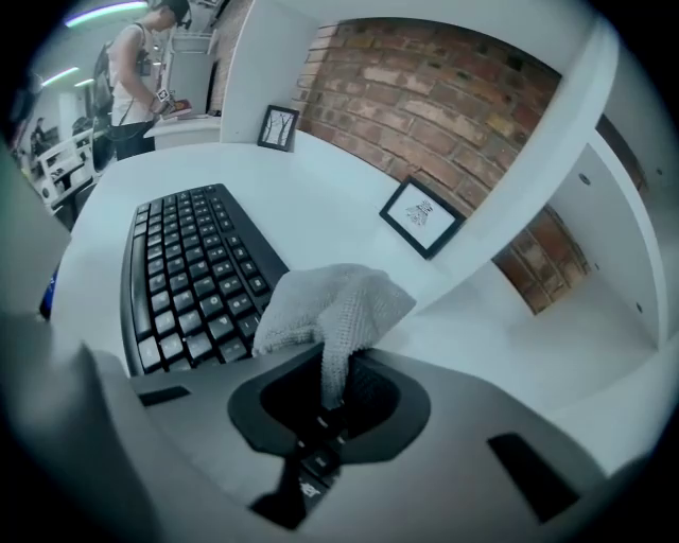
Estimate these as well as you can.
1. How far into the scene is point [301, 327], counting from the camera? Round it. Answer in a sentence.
The depth is 11cm.
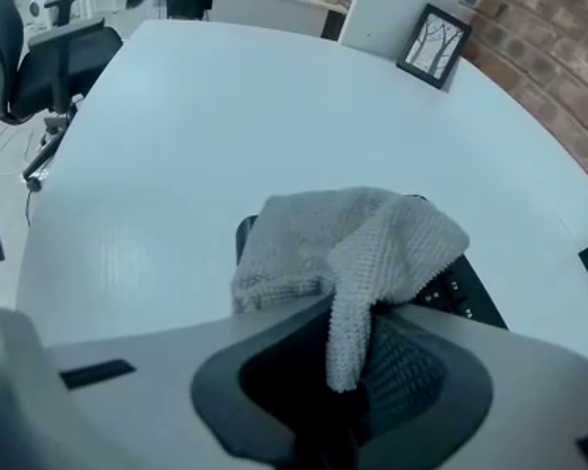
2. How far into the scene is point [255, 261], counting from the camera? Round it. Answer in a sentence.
The depth is 13cm.
